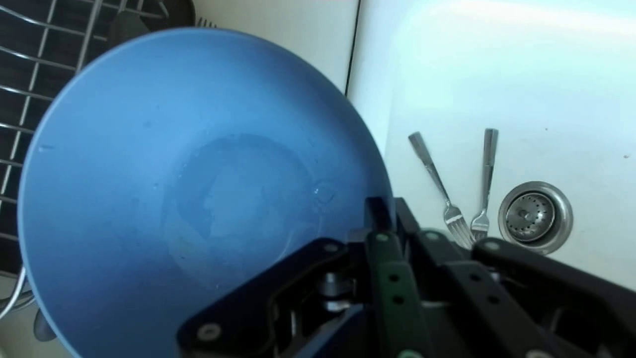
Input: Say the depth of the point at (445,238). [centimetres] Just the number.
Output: 12.8
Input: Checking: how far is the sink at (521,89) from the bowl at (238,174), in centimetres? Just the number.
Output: 49.2
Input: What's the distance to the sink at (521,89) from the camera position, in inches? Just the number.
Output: 21.4
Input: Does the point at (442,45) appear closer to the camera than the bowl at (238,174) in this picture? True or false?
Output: false
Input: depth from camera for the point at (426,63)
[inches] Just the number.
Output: 21.3
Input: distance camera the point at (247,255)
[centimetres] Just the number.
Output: 22.7
